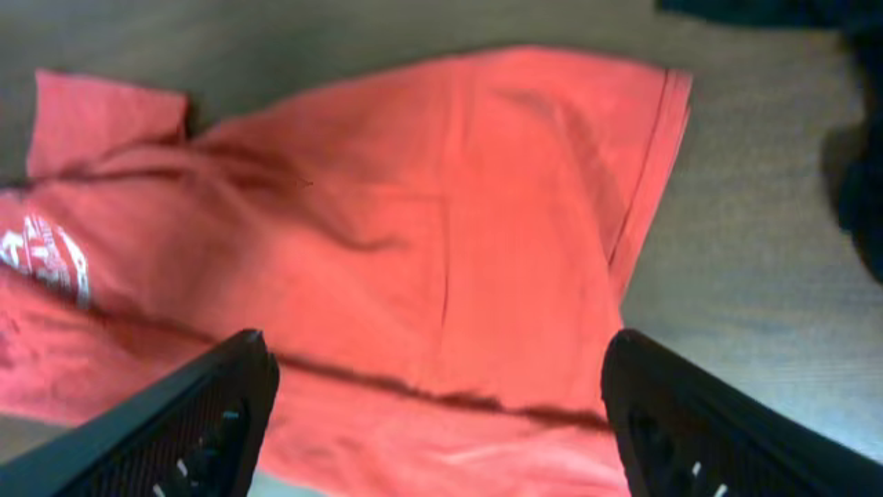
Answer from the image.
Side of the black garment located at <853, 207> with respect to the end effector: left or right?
right
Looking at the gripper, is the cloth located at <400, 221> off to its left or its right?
left
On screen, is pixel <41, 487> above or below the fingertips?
below
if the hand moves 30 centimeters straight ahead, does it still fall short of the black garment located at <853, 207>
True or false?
false
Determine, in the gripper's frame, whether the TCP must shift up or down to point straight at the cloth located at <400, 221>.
down
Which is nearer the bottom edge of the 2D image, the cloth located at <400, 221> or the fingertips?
the fingertips
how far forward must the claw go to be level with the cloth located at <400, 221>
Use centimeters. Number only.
23.6
